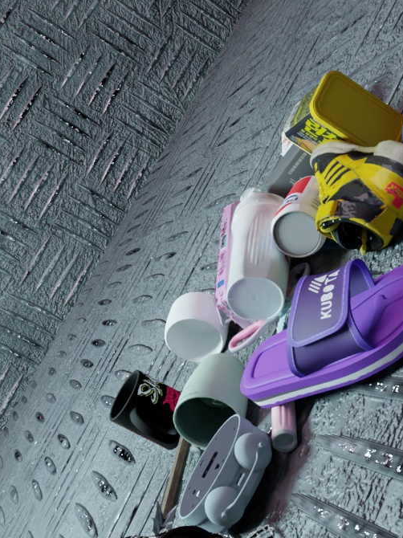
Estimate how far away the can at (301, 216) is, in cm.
95.6
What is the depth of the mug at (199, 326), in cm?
111.4
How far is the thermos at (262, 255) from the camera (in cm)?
98.8
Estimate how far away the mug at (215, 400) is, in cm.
92.2
